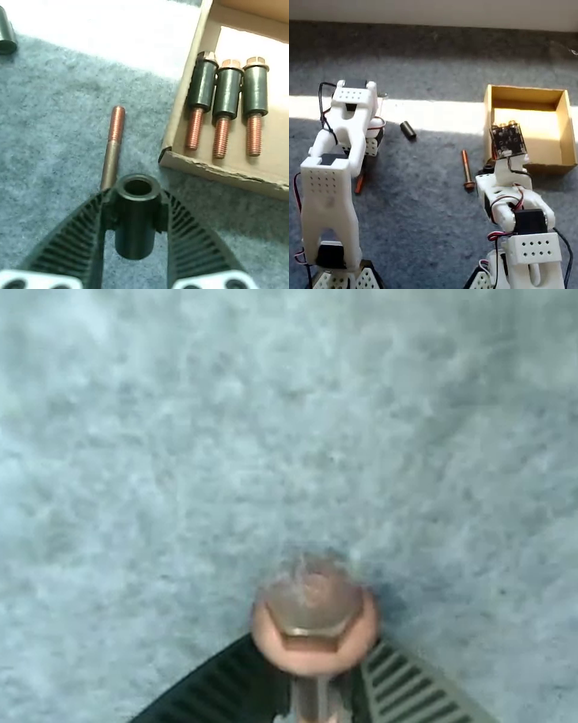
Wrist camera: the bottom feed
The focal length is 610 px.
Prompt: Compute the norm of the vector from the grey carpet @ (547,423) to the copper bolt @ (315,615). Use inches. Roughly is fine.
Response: That's roughly 2 in.

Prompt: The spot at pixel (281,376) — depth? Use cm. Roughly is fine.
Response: 8 cm.

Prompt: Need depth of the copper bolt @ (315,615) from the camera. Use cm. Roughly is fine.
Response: 10 cm.

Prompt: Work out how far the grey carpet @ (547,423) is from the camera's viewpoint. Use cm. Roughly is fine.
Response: Close to 8 cm.

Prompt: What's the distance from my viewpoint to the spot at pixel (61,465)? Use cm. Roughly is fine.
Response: Somewhere near 9 cm.

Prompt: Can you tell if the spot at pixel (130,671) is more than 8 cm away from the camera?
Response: yes

